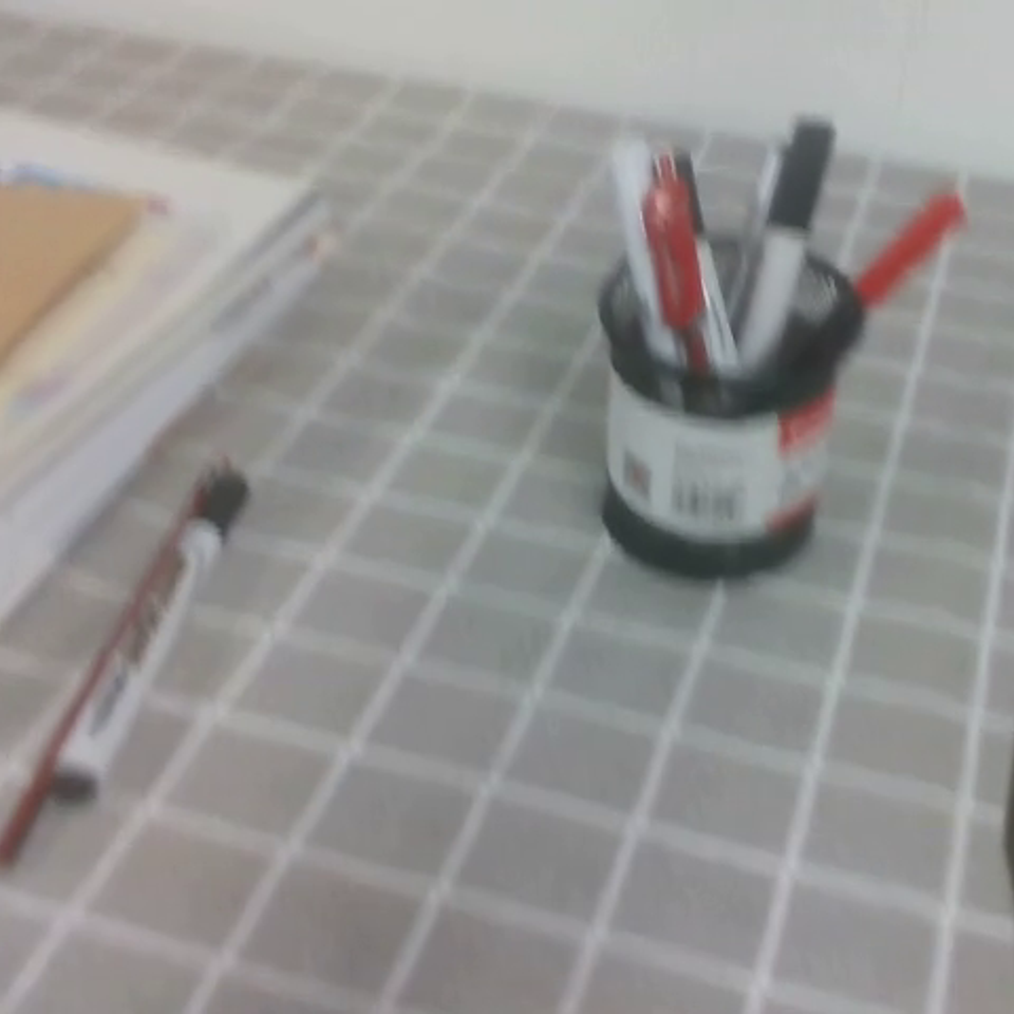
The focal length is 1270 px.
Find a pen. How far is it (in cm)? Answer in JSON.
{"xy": [89, 734], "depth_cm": 40.4}
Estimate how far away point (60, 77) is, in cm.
78.1
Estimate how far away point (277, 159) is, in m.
0.712
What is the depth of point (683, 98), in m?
0.758
